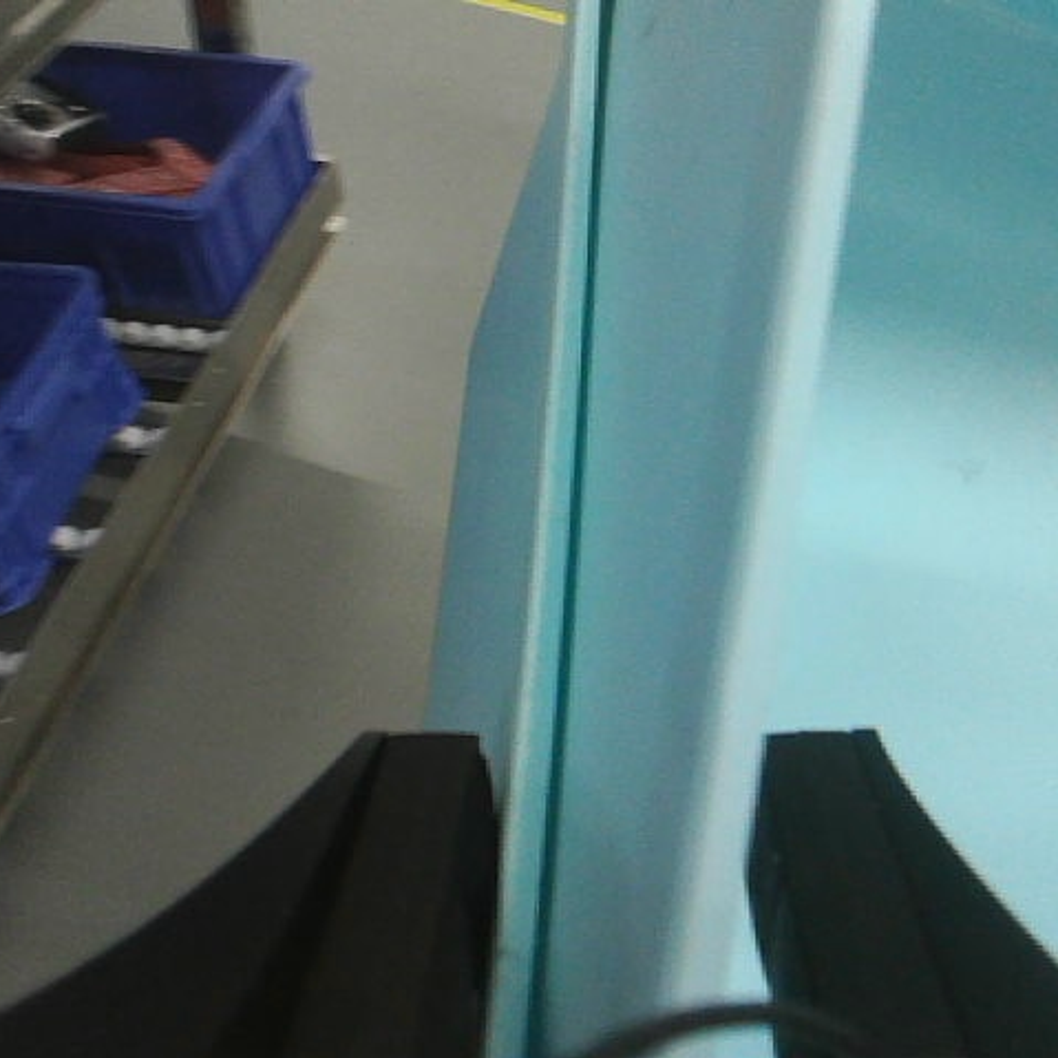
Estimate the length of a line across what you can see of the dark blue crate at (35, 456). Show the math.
Physical span ≈ 31.8 cm
Endpoints: (35, 266), (35, 593)
Apparent span = 593 - 266 = 327 px
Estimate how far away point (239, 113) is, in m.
1.380
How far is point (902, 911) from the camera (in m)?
0.079
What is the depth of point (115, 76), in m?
1.381
